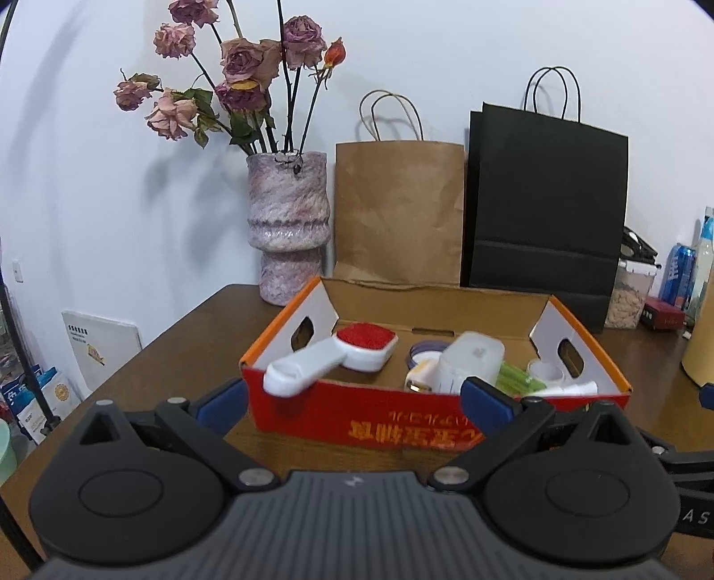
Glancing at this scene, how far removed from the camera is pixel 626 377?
0.32 m

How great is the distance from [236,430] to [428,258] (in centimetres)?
35.9

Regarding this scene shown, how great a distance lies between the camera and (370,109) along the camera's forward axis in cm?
49.6

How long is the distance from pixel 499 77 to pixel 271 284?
0.53 m

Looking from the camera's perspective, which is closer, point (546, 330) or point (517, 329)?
point (546, 330)

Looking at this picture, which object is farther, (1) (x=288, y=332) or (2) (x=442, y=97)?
(2) (x=442, y=97)

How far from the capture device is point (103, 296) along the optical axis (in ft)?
2.45

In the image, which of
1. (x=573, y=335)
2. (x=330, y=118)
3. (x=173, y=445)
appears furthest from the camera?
(x=330, y=118)

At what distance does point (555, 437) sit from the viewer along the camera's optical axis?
0.265ft

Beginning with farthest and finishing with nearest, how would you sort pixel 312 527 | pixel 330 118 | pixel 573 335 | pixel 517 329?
pixel 330 118 → pixel 517 329 → pixel 573 335 → pixel 312 527

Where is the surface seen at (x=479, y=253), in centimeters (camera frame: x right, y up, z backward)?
(17.5, 6.3, -44.6)

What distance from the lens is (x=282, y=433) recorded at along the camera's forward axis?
268mm

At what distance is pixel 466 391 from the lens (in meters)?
0.13

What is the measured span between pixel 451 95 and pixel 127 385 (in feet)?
2.07

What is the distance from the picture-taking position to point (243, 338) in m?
0.43

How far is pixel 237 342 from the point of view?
1.367 ft

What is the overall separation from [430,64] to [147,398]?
629 millimetres

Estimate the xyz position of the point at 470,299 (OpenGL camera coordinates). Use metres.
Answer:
(0.153, -0.003, -0.426)

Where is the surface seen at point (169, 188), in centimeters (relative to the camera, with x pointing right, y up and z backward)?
(-39.8, 23.2, -60.5)

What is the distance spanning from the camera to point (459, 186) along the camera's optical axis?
46.8cm

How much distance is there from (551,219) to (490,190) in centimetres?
10.3

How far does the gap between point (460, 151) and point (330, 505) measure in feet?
1.67

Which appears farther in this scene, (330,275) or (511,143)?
(330,275)
